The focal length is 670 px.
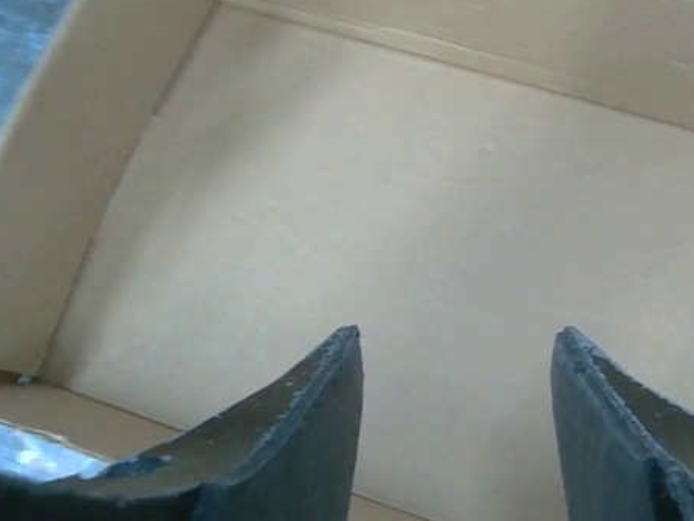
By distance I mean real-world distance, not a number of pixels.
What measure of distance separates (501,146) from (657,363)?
4.21 inches

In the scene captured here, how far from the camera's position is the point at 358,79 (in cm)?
29.4

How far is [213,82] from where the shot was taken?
12.14 inches

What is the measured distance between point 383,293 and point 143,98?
13.2 cm

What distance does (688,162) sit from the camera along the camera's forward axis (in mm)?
253

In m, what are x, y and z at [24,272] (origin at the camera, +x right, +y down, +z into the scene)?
(-0.116, 0.004, 0.268)

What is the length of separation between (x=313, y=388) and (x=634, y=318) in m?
0.178

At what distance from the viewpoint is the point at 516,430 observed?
0.242m

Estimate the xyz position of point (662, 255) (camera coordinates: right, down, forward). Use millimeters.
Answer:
(123, -2, 246)

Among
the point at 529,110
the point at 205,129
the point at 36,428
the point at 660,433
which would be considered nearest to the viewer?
the point at 660,433

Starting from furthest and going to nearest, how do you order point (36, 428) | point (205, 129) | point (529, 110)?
point (205, 129) > point (529, 110) > point (36, 428)

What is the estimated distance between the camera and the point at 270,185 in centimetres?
29.0

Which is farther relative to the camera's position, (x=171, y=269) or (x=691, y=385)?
(x=171, y=269)

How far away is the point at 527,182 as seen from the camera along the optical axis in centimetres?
26.5

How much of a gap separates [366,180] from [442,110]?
0.044 metres

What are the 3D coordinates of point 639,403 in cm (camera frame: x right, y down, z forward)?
(4.3, 2.1, 9.2)

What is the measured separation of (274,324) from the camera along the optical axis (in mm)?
273

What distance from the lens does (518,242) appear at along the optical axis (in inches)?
10.23

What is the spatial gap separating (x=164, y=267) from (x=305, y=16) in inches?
4.97

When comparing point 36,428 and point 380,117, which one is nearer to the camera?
point 36,428

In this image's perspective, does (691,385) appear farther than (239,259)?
No

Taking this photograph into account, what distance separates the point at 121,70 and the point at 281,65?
0.210 feet

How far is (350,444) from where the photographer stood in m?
0.129
